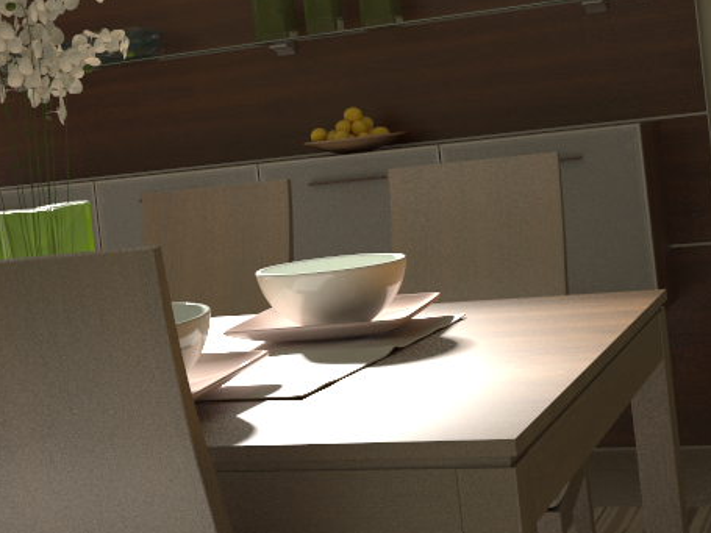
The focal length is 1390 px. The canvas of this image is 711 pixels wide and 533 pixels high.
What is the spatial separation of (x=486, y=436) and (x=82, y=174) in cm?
394

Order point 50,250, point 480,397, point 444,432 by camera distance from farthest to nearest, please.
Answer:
point 50,250, point 480,397, point 444,432

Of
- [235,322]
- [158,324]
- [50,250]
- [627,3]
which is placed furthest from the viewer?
[627,3]

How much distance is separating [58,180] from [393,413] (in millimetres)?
3820

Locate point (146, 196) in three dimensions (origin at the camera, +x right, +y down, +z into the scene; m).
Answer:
(-0.46, -0.16, 3.07)

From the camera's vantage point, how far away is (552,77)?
444cm

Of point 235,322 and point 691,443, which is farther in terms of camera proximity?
point 691,443

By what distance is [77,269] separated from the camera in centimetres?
125

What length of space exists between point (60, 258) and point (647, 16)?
3.37 meters

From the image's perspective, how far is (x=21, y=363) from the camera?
4.23ft

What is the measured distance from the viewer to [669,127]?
4329 mm

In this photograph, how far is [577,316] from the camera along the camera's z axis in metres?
2.08

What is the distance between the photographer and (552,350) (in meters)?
1.81

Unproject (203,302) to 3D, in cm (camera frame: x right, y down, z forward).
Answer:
(-32, 8, 297)

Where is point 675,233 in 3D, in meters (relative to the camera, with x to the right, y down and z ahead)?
(1.00, -0.11, 4.36)

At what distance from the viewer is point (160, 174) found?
4.62m

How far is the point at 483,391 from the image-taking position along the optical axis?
1.59 meters

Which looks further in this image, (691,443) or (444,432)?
(691,443)

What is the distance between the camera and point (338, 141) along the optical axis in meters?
4.35

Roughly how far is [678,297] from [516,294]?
1.80m

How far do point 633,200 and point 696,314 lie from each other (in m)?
0.53

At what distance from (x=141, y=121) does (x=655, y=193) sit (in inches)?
74.3

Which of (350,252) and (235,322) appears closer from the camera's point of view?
(235,322)
